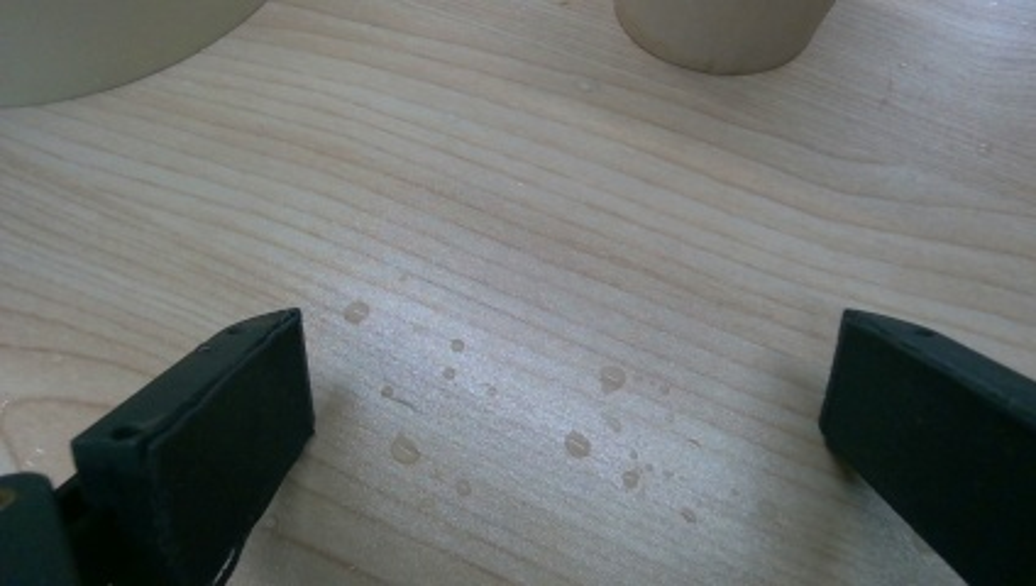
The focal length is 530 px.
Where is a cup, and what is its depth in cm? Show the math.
Pixel: (724, 37)
Endpoints: (631, 37), (809, 37)
Size in pixels = 809 − 631 = 178 px
Physical size ≈ 4.4 cm
Depth = focal length × physical size / size in pixels = 530 × 4.4 / 178 = 13.1 cm
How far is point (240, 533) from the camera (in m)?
0.07
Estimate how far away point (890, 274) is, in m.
0.11
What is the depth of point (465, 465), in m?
0.10
